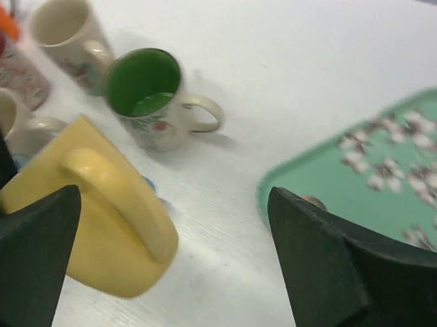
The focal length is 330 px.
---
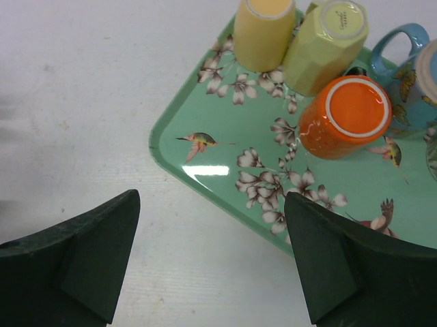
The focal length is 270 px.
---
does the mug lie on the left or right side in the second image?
right

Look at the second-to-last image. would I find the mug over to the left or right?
left

